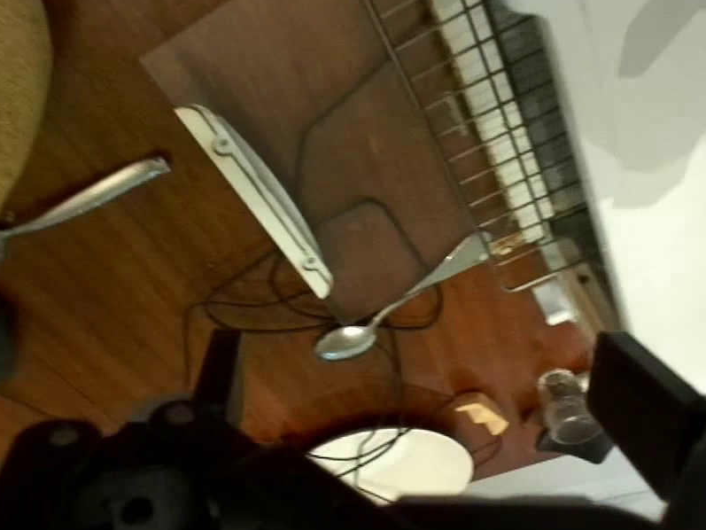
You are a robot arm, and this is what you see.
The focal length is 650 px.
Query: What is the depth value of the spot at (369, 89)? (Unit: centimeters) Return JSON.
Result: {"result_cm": 43.0}
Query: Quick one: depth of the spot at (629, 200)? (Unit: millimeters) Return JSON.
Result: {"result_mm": 266}
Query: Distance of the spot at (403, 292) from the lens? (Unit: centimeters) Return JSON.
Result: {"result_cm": 56.4}
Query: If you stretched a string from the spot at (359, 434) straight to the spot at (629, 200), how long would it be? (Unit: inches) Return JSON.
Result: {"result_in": 19.7}
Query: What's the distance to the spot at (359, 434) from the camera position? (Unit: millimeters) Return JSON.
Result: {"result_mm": 709}
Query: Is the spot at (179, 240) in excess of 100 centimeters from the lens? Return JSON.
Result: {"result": false}
